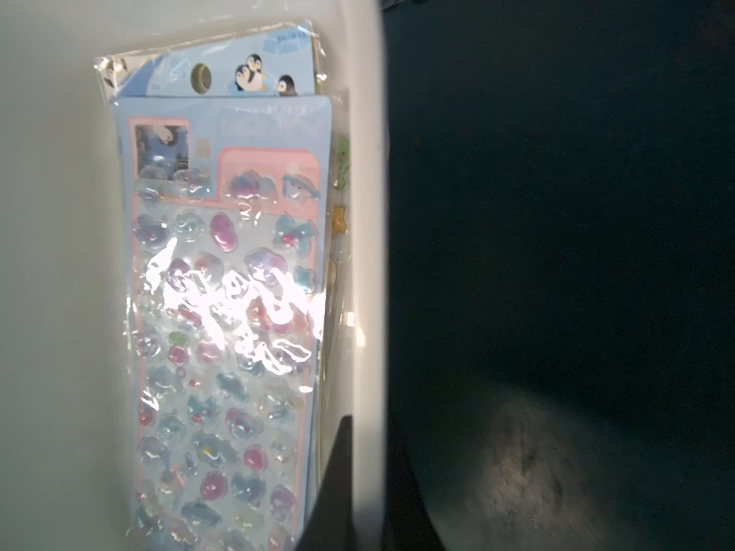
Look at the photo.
camera to pixel column 698, row 361 distance pls
Tell me briefly.
13 centimetres, roughly.
Out of pixel column 299, row 281 and pixel column 500, row 216, which one is the farther away? Answer in a sentence.
That's pixel column 500, row 216.
Find the depth of pixel column 164, row 383. Tell me briefly.
Roughly 13 centimetres.
i need the depth for pixel column 145, row 461
Tell me briefly.
Roughly 14 centimetres from the viewpoint.
Roughly how far is pixel column 698, row 361 from pixel column 145, row 461 in the actual scene? Tell me briefly.
Roughly 24 centimetres.
Looking at this photo, what's the depth of pixel column 55, row 437? Tell me briefly.
Depth: 13 centimetres.
What's the distance between pixel column 164, row 383 and pixel column 55, row 437? Tell me briefly.
Roughly 5 centimetres in a straight line.
